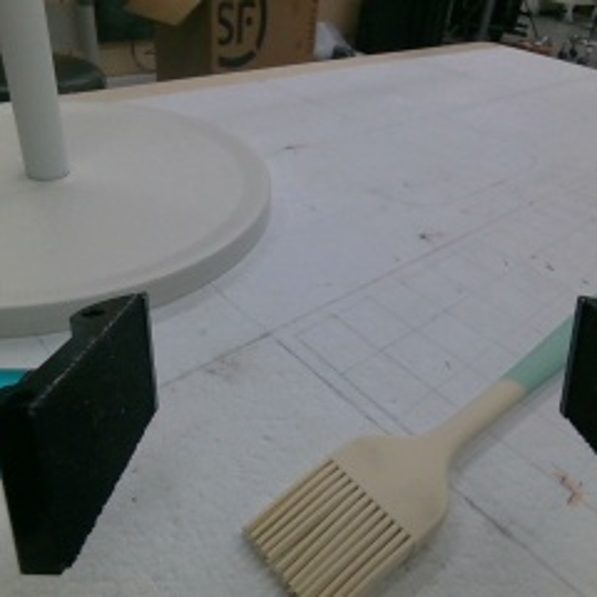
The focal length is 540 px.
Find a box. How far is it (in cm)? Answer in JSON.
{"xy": [220, 36], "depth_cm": 172.3}
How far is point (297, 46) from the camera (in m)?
2.041
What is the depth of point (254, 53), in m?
1.878
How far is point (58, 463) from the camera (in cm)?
7.0
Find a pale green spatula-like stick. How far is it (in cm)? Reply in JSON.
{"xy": [359, 513], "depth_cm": 13.7}
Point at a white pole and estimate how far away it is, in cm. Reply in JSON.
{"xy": [21, 28], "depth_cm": 21.4}
